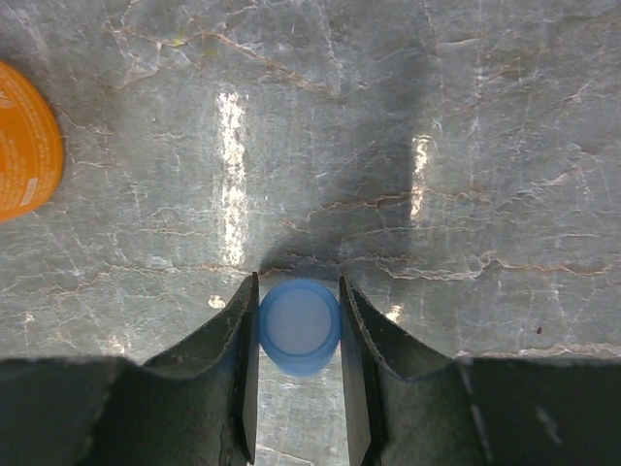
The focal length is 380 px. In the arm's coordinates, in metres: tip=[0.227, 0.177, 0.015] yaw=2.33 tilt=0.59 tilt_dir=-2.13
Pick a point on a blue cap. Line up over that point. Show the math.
Blue cap: at (301, 311)
Spot straight below the gripper: (303, 286)
Gap right in the image ≈ 0.002 m
Gap up in the image ≈ -0.001 m
Image right, in the arm's axes = (cos(yaw), sin(yaw)) = (cos(2.33), sin(2.33)) = (-0.688, 0.725)
Image up, in the arm's axes = (-sin(yaw), cos(yaw)) = (-0.725, -0.688)
Move = gap right × image right + gap up × image up = 0.002 × (-0.688, 0.725) + (-0.001) × (-0.725, -0.688) = (-0.001, 0.002) m
New position = tip + move = (0.227, 0.177) + (-0.001, 0.002) = (0.226, 0.179) m
Distance to move = √((-0.001)² + 0.002²) = 0.002 m
Lined up before moving (within 0.02 m)? 0.002 < 0.02, so yes
